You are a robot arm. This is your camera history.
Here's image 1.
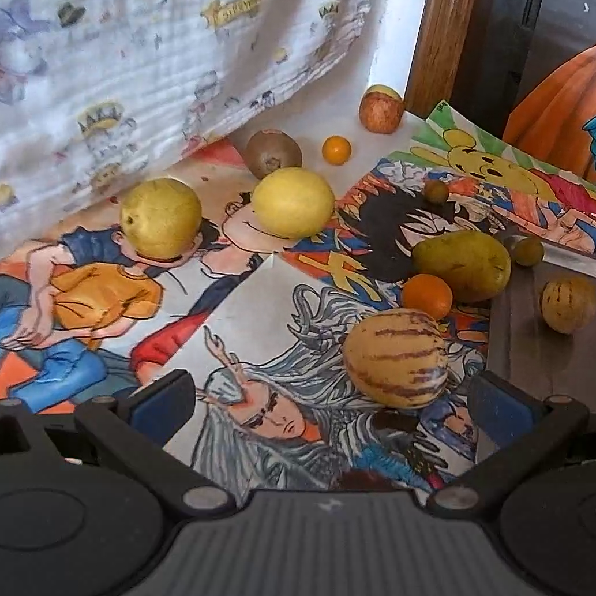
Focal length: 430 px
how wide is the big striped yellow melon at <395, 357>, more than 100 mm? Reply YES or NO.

NO

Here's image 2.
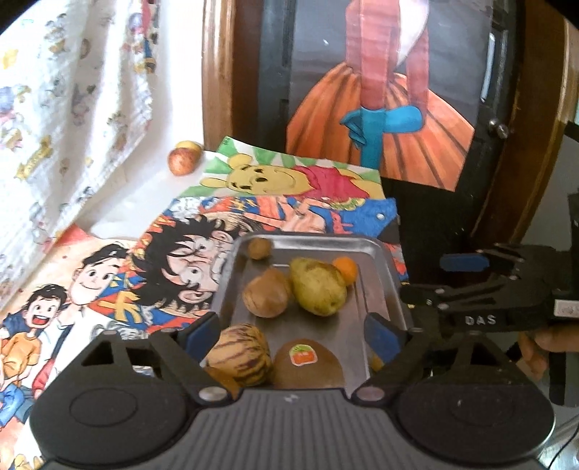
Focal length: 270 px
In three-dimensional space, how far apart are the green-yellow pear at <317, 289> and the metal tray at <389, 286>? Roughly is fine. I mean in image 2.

Approximately 101 mm

